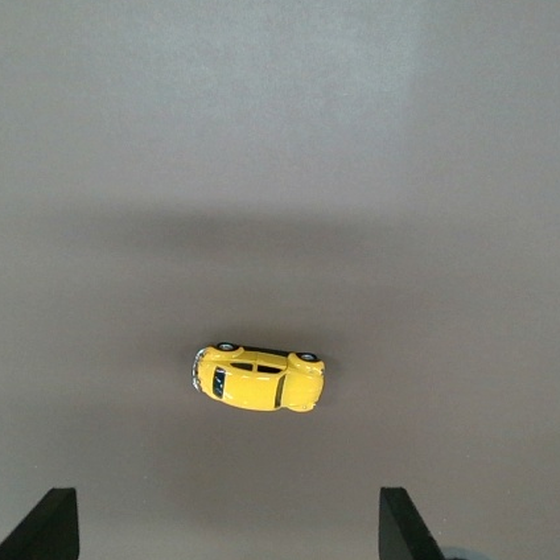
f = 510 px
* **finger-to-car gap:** 24.2 centimeters
